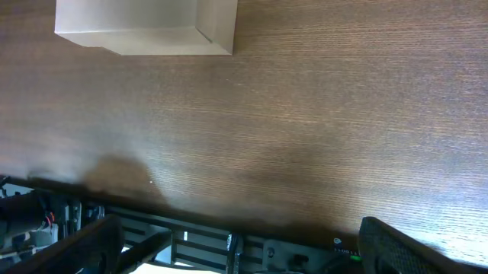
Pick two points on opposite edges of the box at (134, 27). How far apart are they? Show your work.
Actual size ≈ 21.8 cm
Opposite edges: (55, 27), (234, 27)
Size in pixels = 234 - 55 = 179 px
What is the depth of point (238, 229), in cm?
33.0
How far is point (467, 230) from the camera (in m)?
0.249
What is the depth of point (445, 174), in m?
0.254
